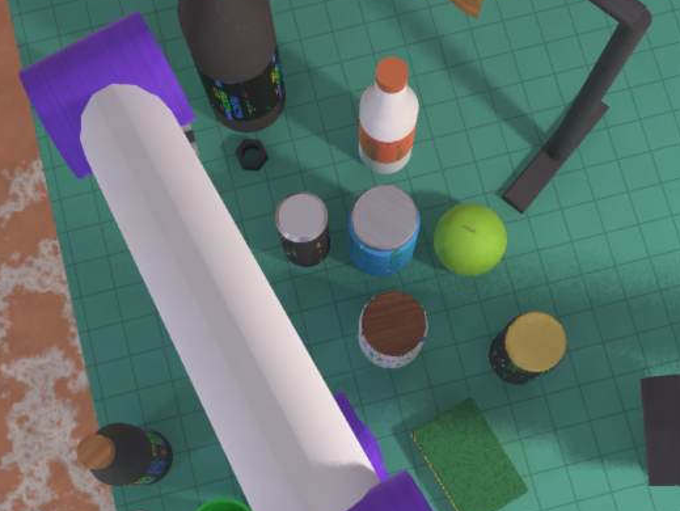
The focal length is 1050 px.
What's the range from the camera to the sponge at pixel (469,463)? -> 110.7 cm
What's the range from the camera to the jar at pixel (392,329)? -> 105.5 cm
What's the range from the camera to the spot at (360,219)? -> 105.4 cm
